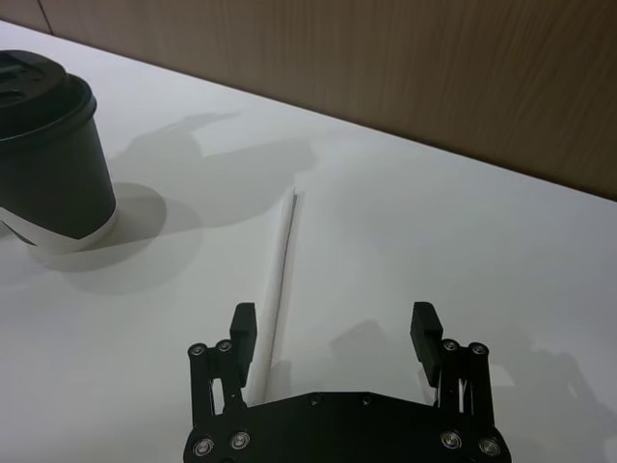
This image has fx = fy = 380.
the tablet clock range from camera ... not in view
the straw camera range ... 26.1 cm
